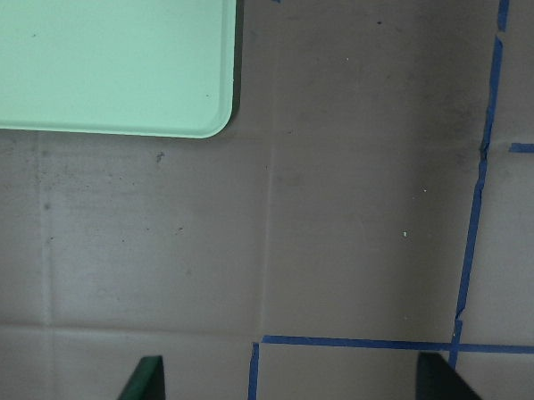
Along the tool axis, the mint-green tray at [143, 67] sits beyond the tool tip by 28.9 centimetres.
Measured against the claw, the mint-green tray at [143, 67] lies left.
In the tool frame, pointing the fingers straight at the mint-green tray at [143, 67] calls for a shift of 13.3 centimetres left and 18.3 centimetres up.
